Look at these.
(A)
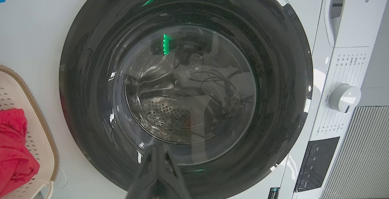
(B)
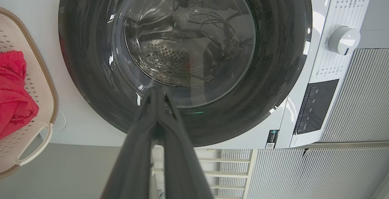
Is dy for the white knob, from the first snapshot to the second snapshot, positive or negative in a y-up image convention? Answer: positive
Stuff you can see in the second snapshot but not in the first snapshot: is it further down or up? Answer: down
